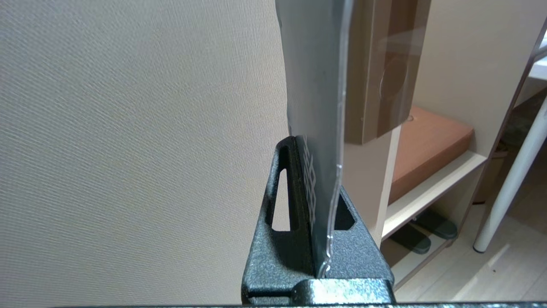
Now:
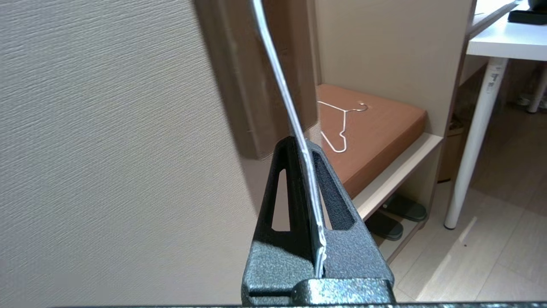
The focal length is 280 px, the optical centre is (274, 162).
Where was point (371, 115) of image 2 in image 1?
[416, 127]
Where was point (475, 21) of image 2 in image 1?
[542, 44]
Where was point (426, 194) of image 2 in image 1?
[459, 213]
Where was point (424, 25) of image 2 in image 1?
[486, 43]
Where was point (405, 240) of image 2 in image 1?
[431, 255]
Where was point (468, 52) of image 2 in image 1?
[530, 75]
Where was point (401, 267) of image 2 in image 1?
[424, 282]
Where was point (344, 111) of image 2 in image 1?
hidden
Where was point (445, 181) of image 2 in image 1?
[480, 203]
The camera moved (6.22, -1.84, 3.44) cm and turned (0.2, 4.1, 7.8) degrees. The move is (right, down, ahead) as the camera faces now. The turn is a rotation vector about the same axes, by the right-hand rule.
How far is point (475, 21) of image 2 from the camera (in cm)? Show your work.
Match in image 1: (542, 44)
Lens distortion: small
Corrected for the turn = (542, 44) rotated by (-0.2, -4.1, -7.8) degrees = (489, 20)
Shift in x = 489 - 475 = 14 px
Pixels from centre = 489 - 274 = 215 px
Depth = (focal length * move right - pixels from centre * move ahead) / shift = (280 * 6.22 - 215 * 3.44) / 14 = (1741.6 - 739.6) / 14 = 1002 / 14 = 71.6 cm
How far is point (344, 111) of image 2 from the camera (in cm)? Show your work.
Match in image 1: hidden, so can't triangulate
Depth by eye: about 91.9 cm
